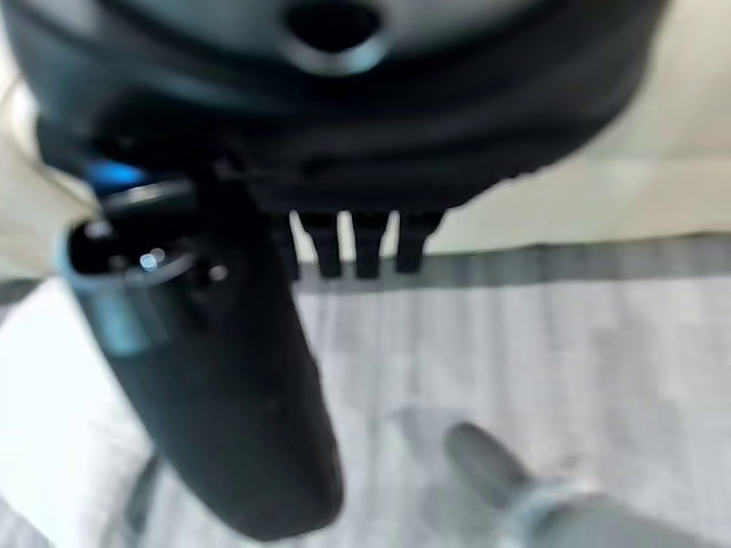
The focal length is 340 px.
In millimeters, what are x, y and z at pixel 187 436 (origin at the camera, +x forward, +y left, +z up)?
(74, 38, -32)

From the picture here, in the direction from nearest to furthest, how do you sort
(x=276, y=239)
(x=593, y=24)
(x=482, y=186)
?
(x=593, y=24) → (x=482, y=186) → (x=276, y=239)

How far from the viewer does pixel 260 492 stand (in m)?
0.089

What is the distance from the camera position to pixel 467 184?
0.212ft

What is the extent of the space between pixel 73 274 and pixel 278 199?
3.7cm

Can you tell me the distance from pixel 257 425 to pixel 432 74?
0.246ft

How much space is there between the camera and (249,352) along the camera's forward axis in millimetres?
70

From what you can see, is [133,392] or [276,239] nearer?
[133,392]

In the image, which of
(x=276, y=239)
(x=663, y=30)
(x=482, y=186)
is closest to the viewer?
(x=482, y=186)

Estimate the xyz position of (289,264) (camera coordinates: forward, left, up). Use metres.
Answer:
(0.116, 0.025, 0.007)

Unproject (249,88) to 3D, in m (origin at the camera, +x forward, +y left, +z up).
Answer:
(0.047, 0.016, 0.027)

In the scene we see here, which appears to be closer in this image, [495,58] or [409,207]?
[495,58]

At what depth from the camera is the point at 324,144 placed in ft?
0.179

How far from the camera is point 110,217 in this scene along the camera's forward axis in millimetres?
59

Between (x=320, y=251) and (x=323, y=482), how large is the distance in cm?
7.7

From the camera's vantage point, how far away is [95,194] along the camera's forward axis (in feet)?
0.192

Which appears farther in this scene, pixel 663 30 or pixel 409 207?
pixel 663 30

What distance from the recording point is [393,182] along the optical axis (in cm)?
6.3

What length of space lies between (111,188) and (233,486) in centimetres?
7.2

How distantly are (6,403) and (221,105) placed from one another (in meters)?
0.724

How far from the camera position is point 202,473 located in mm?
80

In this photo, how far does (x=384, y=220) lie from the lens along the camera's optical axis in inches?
4.47
